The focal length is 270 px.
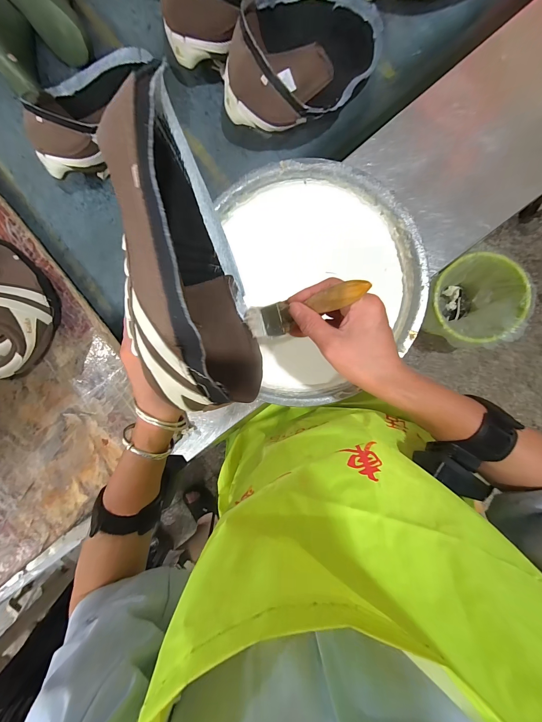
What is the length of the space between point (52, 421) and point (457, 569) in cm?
62.8

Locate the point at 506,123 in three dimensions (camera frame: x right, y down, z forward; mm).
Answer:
(380, -384, 442)

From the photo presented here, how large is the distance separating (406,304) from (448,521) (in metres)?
0.280

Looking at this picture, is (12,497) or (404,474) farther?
(12,497)

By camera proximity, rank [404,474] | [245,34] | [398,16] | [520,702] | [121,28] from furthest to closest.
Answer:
[121,28] → [398,16] → [245,34] → [404,474] → [520,702]

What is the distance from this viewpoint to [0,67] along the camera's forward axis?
1.515 feet

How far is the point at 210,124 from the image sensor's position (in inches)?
19.63

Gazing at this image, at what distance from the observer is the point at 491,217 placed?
42.2 centimetres

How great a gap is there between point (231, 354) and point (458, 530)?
26.1 cm

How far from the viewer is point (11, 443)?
519 mm

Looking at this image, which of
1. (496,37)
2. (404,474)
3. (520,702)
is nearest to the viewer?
(520,702)

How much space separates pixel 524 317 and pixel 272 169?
85.7cm

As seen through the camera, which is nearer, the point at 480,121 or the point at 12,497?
the point at 480,121

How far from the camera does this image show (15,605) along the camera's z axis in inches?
51.27

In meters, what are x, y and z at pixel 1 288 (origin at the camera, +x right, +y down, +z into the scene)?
(-0.436, -0.117, 0.443)

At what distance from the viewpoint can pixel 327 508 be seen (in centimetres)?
18.1

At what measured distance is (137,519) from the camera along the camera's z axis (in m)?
0.297

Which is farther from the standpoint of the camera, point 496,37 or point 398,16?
point 398,16

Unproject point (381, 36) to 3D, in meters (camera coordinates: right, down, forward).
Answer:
(0.176, -0.520, 0.437)

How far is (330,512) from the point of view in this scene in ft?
0.584

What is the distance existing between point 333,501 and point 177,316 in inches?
6.20

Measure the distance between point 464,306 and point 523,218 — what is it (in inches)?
15.57

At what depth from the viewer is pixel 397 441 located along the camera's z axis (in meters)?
0.310
